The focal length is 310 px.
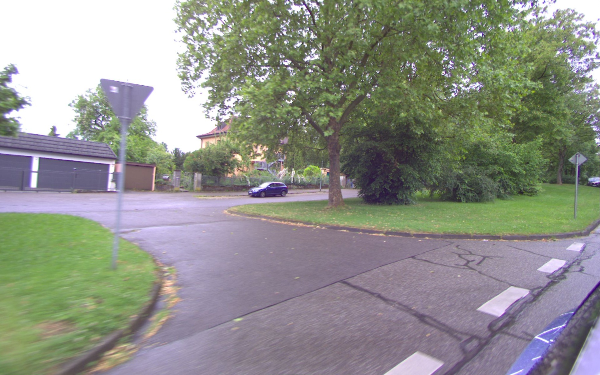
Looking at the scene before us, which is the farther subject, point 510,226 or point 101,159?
point 101,159

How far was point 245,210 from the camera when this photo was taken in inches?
608

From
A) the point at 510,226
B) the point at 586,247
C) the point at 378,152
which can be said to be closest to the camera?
the point at 586,247

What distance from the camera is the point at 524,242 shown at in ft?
26.8

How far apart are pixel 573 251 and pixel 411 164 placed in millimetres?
11202

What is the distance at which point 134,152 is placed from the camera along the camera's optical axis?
38256 millimetres

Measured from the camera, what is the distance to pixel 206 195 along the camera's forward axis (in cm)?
2791

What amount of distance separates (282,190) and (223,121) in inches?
604

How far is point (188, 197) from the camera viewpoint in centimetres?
2563

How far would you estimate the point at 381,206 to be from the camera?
17025 millimetres

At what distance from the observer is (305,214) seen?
44.5 ft

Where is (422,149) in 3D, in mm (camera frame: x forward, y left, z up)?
(16829, -6853, 1783)

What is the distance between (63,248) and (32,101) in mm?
8895

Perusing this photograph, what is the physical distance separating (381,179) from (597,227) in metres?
9.23

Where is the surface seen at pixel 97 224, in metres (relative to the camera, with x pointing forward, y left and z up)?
(10.44, 6.67, -1.30)

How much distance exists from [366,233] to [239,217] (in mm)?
6972

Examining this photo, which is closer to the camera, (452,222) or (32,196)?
(452,222)

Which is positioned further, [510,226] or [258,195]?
[258,195]

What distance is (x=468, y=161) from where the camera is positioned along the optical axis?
24.5m

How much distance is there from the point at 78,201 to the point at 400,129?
64.5 ft

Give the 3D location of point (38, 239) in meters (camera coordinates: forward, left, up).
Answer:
(7.18, 5.95, -1.24)

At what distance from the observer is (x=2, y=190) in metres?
21.7

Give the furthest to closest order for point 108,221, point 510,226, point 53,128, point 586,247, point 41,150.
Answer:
point 53,128 → point 41,150 → point 108,221 → point 510,226 → point 586,247
